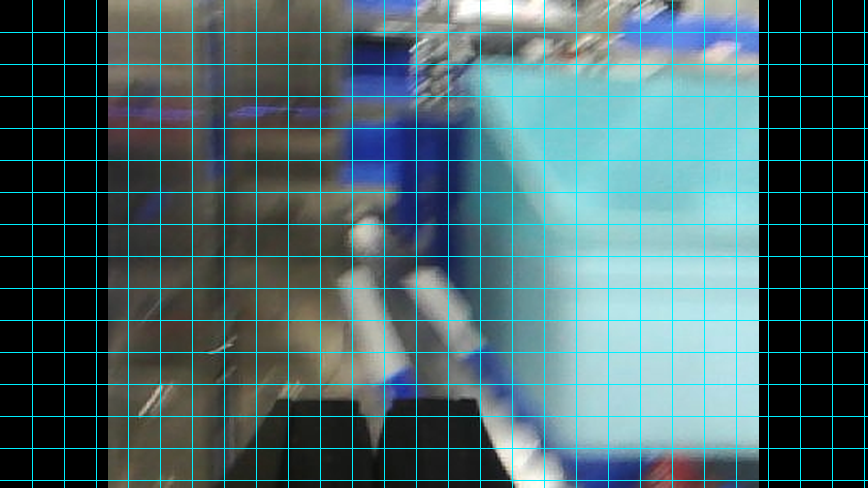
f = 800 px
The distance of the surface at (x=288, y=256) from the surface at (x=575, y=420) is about 16.7 cm.
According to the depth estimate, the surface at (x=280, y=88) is 32.6 cm from the camera.
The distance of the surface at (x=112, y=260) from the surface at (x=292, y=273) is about 8.6 cm.
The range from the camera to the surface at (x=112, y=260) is 35.9 cm.
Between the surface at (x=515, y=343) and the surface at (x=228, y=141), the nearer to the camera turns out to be the surface at (x=228, y=141).
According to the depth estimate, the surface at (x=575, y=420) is 40.6 cm from the camera.
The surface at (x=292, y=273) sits 35.3 cm from the camera.
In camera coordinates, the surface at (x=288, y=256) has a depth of 34.9 cm.
